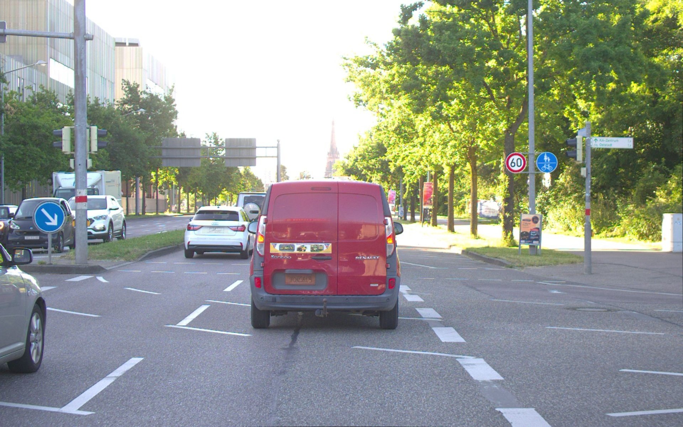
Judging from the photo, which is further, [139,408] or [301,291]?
[301,291]

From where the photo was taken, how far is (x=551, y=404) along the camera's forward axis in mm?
8969

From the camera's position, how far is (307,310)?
13.5 metres

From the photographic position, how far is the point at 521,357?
11791mm

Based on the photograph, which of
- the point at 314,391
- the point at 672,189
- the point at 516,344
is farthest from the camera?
the point at 672,189

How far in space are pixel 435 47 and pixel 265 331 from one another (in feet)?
85.5

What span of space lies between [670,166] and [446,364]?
48.3 m

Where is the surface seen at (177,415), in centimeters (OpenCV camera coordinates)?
(-113, 143, 849)

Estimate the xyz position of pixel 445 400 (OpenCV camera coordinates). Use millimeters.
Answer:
(808, 1436, 9230)

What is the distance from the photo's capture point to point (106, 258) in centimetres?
2930

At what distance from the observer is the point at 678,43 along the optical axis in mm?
57448

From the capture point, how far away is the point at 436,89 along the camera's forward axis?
40.1 meters

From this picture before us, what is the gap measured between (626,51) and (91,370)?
27253 millimetres

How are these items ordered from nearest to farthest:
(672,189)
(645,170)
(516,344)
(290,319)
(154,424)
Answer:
1. (154,424)
2. (516,344)
3. (290,319)
4. (672,189)
5. (645,170)

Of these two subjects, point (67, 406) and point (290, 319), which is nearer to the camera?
point (67, 406)

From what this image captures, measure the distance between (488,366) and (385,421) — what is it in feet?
10.4

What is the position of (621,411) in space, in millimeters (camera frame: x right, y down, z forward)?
(2024, 1440, 8720)

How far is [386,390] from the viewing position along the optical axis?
9692mm

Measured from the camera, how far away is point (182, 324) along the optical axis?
48.4ft

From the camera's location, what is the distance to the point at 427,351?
480 inches

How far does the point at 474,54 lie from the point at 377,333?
24299mm

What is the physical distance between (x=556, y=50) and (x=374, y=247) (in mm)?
28049

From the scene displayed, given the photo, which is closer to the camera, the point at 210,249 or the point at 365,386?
the point at 365,386
